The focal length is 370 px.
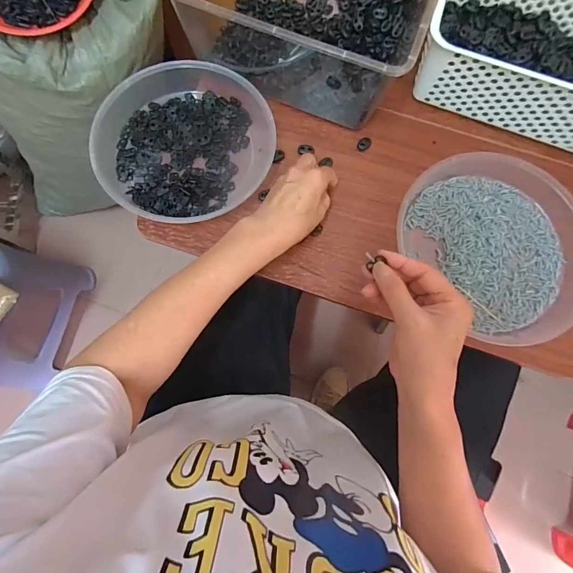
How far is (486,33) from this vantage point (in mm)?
504

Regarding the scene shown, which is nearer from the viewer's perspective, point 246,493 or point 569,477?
point 246,493

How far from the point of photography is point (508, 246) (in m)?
0.483

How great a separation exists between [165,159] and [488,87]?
1.391ft

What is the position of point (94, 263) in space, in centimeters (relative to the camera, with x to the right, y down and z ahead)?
(-53.0, -6.8, 101.3)

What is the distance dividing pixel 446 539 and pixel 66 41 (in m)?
0.809

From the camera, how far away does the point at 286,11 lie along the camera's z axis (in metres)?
0.527

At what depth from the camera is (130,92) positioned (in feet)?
2.247

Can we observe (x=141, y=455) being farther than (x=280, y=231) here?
No

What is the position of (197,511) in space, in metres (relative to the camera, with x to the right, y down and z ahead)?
(-0.055, 0.135, 0.242)

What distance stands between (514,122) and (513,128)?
0.036ft

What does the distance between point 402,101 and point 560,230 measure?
0.881 ft

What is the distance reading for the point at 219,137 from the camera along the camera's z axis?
48.8 cm

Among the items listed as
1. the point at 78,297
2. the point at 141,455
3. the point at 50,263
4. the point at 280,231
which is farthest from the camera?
the point at 78,297

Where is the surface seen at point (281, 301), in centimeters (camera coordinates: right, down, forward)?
(-0.9, 2.0, 57.0)

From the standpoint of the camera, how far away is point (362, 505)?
0.993ft

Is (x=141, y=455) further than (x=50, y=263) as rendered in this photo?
No

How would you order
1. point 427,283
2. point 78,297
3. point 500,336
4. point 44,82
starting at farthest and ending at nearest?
point 78,297 > point 44,82 > point 500,336 > point 427,283

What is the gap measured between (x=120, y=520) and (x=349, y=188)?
1.403ft

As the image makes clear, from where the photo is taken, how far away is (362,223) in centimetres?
49.3

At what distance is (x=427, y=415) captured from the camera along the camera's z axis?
0.328 meters

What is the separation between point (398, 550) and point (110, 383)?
0.241 meters

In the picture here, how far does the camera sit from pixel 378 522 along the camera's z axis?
29.0 cm
